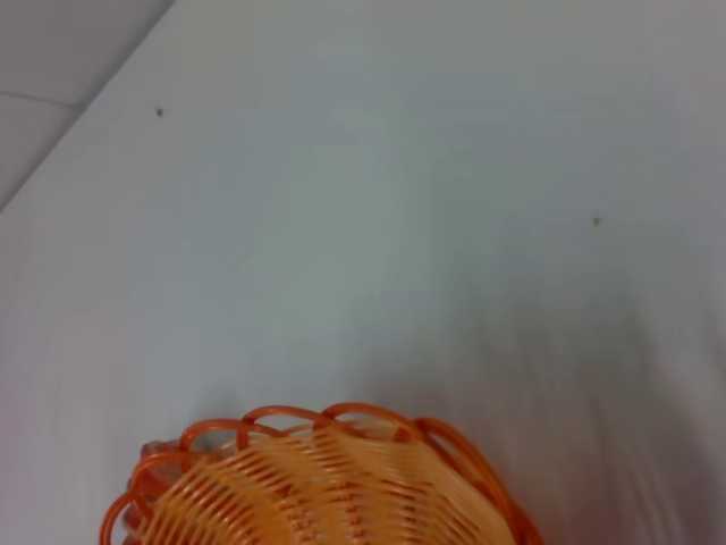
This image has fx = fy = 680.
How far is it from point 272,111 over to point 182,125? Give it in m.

They're about 0.090 m apart.

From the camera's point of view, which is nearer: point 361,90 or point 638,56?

The nearer one is point 638,56.

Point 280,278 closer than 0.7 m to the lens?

yes

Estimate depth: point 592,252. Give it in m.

0.211 m or so.

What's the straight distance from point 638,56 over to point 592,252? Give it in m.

Estimated: 0.059 m.

